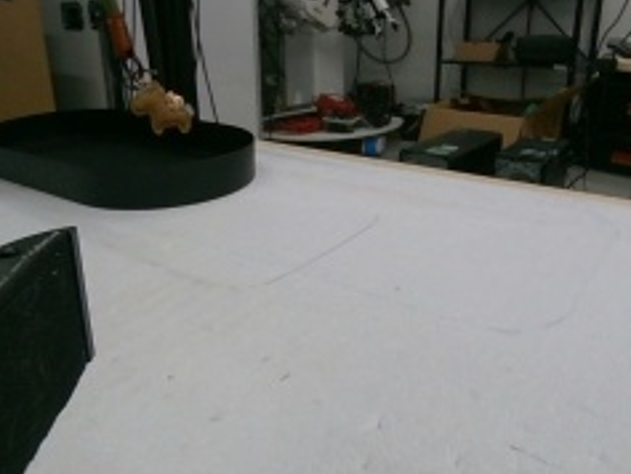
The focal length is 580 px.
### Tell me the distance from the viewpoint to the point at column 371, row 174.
~47.0 centimeters.

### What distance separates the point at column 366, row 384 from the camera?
~21.6 centimeters.

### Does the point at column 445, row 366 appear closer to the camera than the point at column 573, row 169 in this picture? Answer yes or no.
Yes.

